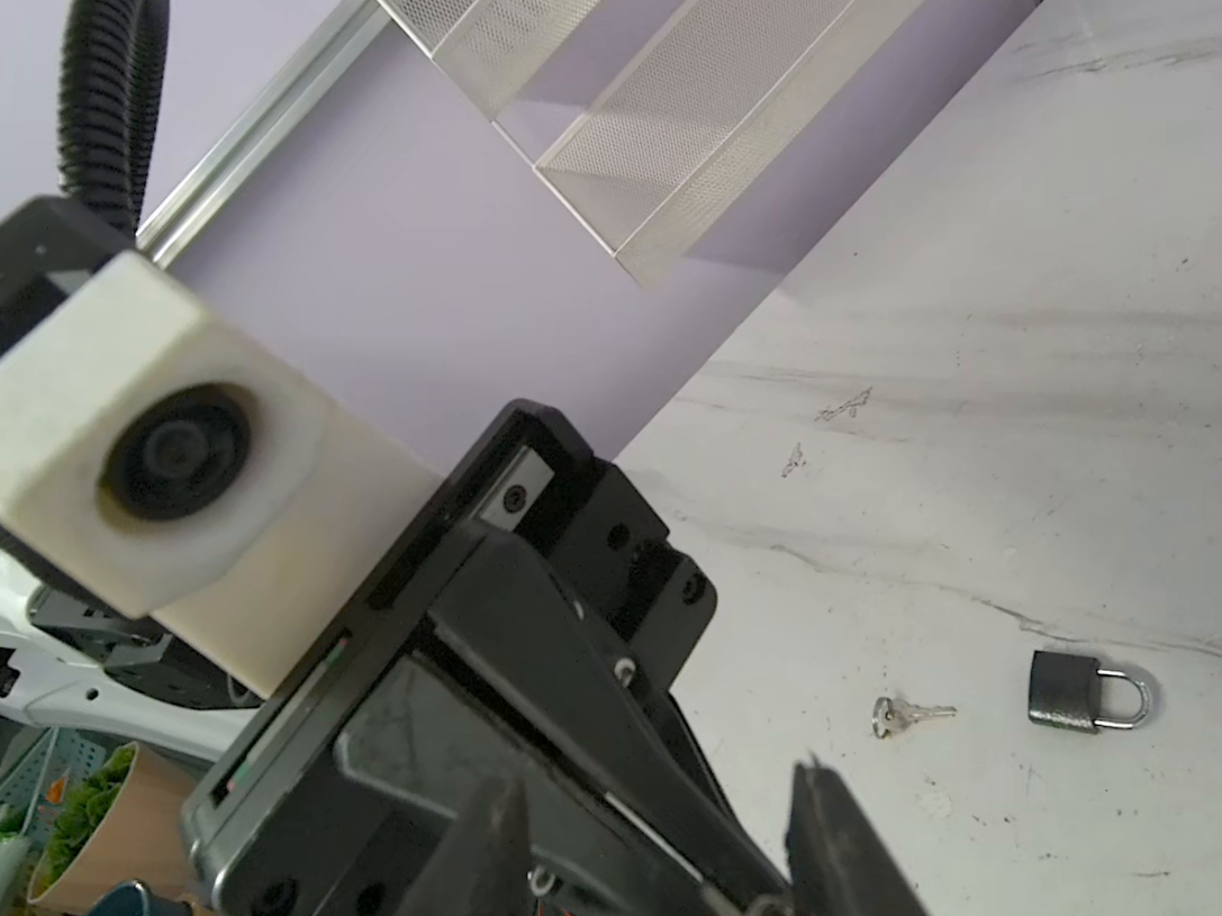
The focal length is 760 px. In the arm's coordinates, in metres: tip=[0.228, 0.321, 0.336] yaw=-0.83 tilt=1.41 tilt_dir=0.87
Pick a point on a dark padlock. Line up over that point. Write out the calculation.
Dark padlock: at (1085, 691)
Spot straight below the gripper: (726, 860)
Error right in the picture ≈ 0.023 m
Error up in the picture ≈ 0.145 m
Picture right, in the arm's axes = (cos(yaw), sin(yaw)) = (cos(-0.83), sin(-0.83)) = (0.675, -0.738)
Picture up, in the arm's axes = (-sin(yaw), cos(yaw)) = (0.738, 0.675)
Move = error right × picture right + error up × picture up = 0.023 × (0.675, -0.738) + 0.145 × (0.738, 0.675) = (0.123, 0.081) m
Target = tip + move = (0.228, 0.321) + (0.123, 0.081) = (0.351, 0.402) m
Distance to move = √(0.123² + 0.081²) = 0.147 m
Already lined up (within 0.02 m)? 0.147 ≥ 0.02, so no
